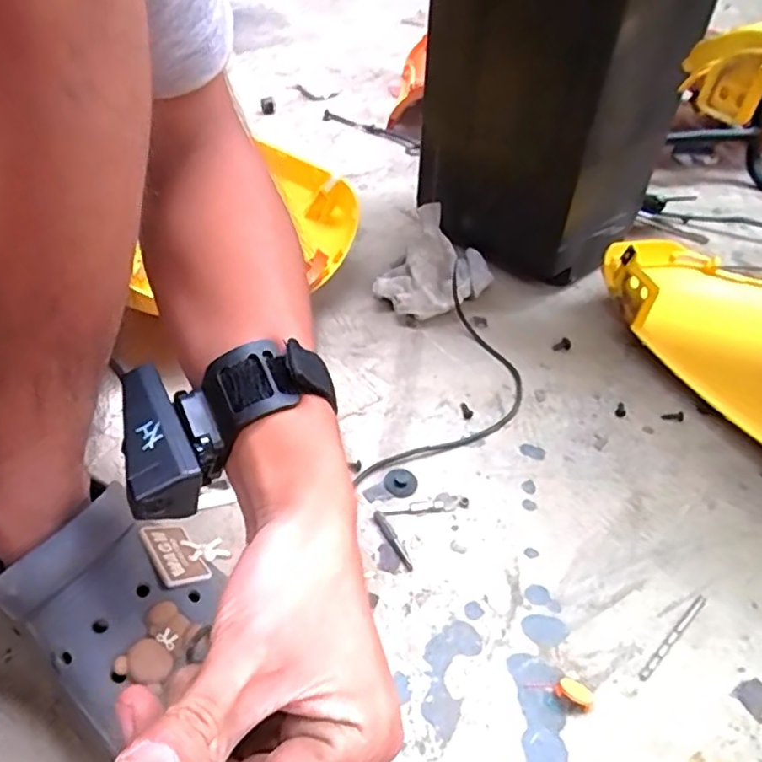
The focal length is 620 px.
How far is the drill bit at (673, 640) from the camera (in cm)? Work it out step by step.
Opposite edges: (703, 596), (639, 680)
True span ≈ 6.7 cm
Apparent span = √((703 - 639)² + (680 - 596)²) = 106 px
Depth = focal length · true span / apparent span = 620 · 6.7 / 106 = 39.2 cm
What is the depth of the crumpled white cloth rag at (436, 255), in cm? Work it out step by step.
Opposite edges: (397, 314), (475, 249)
True span ≈ 10.3 cm
Apparent span = √((475 - 397)² + (314 - 249)²) = 102 px
Depth = focal length · true span / apparent span = 620 · 10.3 / 102 = 62.6 cm
